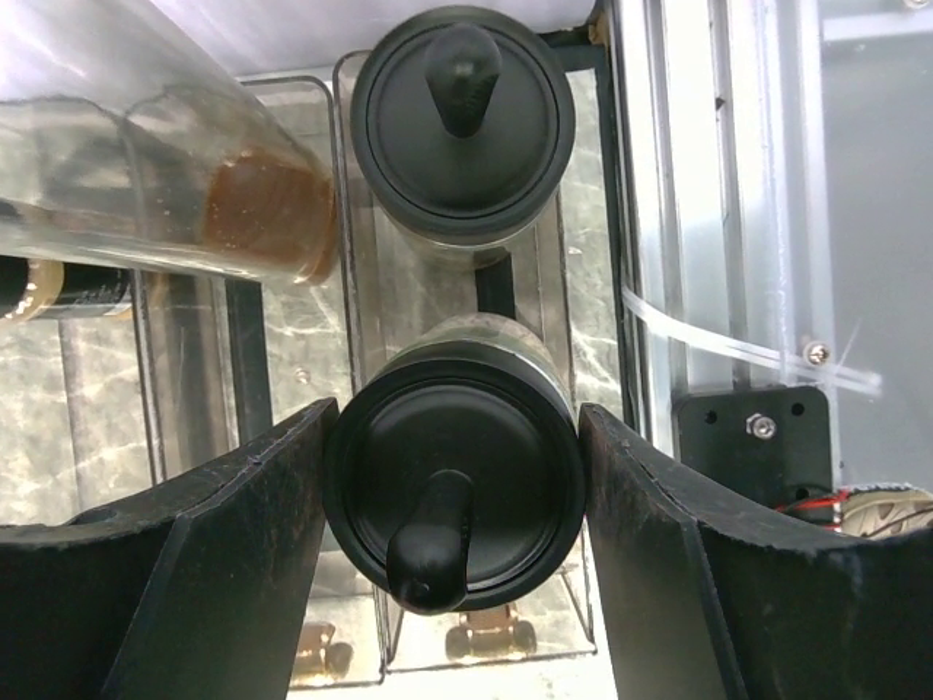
Does the black-capped bottle at (x=452, y=489) lie closer than 5 cm to the tips of the claw? Return a boolean.
true
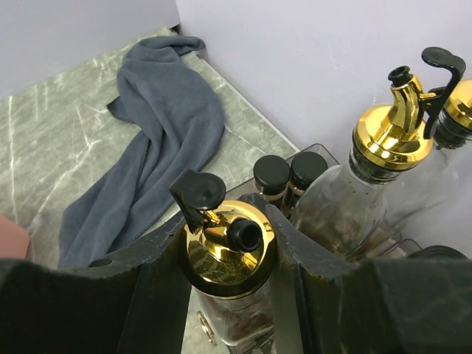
Does the blue-grey cloth at (x=162, y=125) lie closer than 70 cm to the tips of the claw? Return a boolean.
true
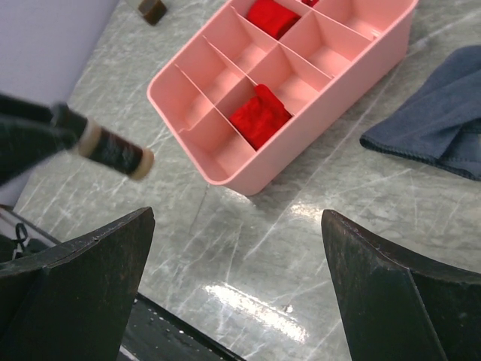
Does the small brown bottle at (x=113, y=150) lie closer than 10 cm to the tips of the claw? Return a boolean.
false
